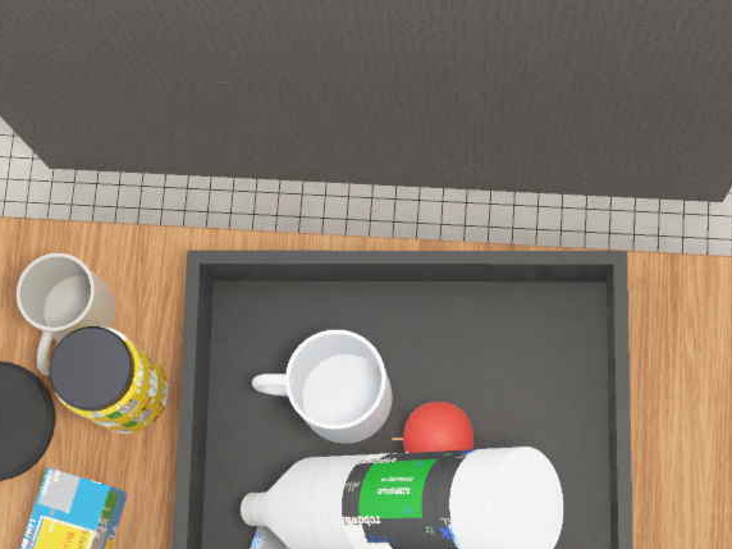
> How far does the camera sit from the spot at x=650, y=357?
Around 137 centimeters.
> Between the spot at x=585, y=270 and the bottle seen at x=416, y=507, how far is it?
Around 33 centimeters.
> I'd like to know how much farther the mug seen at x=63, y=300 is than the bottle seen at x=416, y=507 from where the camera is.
Around 29 centimeters.
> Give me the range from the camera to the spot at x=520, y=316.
Around 138 centimeters.
